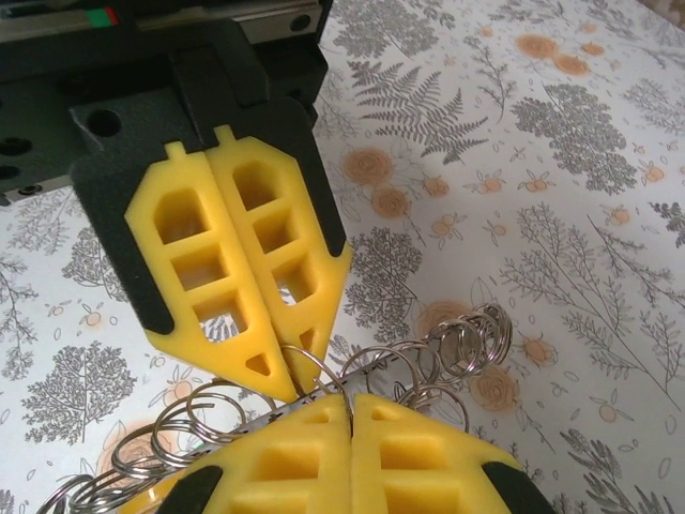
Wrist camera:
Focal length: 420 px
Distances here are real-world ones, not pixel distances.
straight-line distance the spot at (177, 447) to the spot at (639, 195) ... 14.4 inches
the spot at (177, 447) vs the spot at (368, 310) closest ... the spot at (177, 447)
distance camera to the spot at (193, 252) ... 3.5 inches
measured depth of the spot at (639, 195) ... 12.5 inches
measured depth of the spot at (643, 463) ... 8.8 inches
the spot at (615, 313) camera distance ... 10.6 inches
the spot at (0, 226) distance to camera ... 12.2 inches
